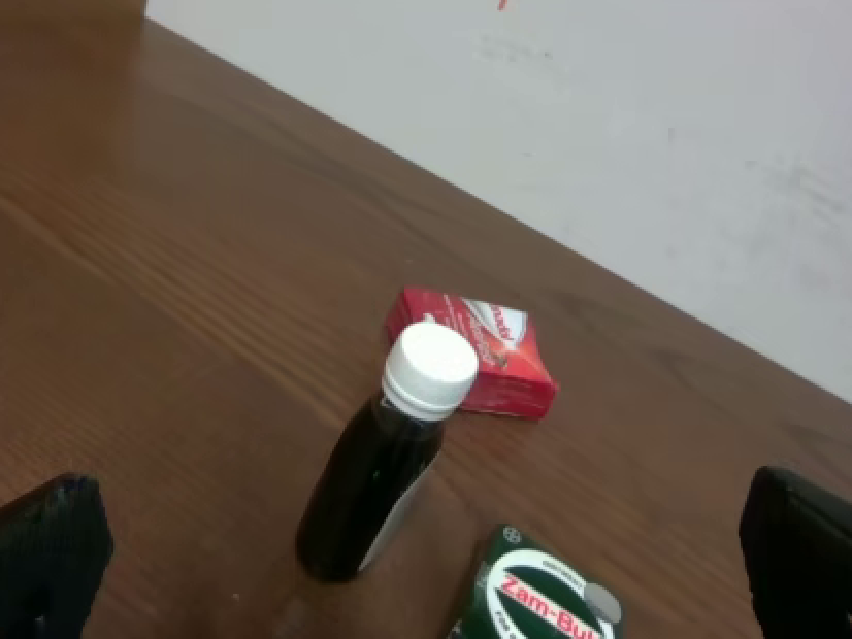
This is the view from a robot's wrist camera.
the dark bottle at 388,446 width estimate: 3.2 centimeters
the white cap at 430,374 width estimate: 2.9 centimeters
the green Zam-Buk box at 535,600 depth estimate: 26.3 centimeters
